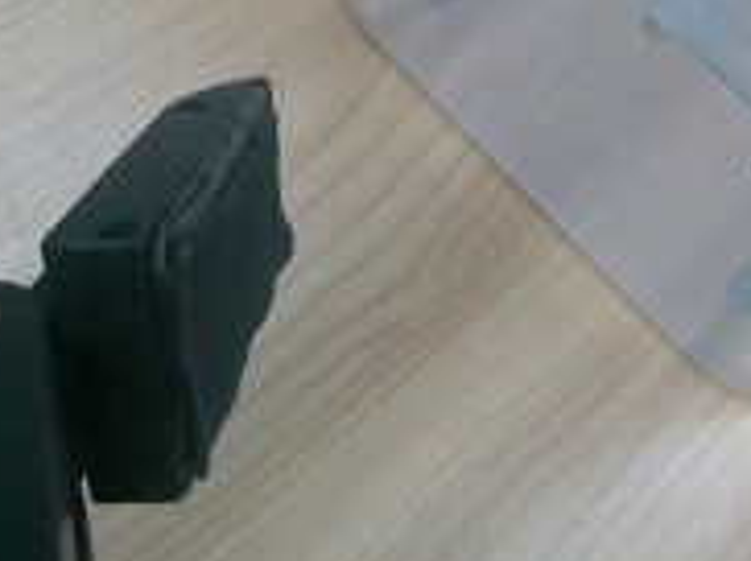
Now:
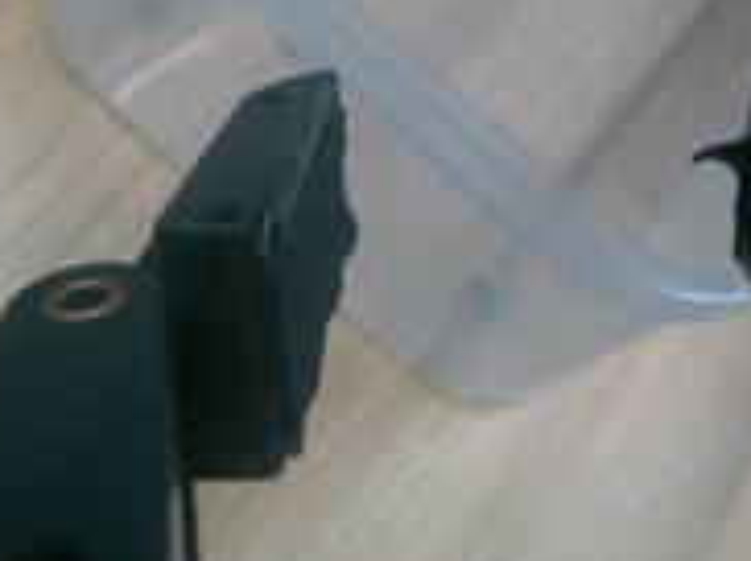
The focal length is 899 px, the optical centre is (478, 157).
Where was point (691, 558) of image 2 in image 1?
out of view
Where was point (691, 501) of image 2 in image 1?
out of view
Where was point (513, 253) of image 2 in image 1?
out of view
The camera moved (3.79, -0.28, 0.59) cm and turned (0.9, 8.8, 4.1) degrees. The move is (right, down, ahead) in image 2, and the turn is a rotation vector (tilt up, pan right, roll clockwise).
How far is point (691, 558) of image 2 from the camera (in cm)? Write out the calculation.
Match in image 1: out of view, so can't triangulate
Depth ~ 23.1 cm
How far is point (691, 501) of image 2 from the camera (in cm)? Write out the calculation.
Match in image 1: out of view, so can't triangulate
Depth ~ 23.8 cm
